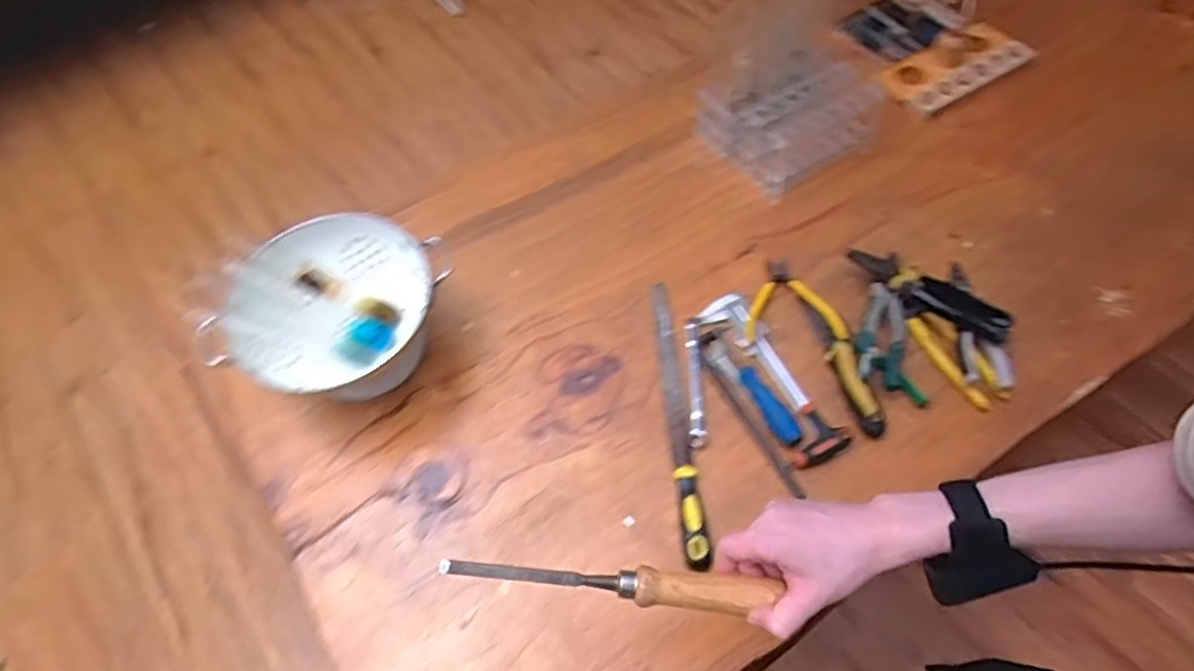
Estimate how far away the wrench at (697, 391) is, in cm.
76.8
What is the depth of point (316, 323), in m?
0.697
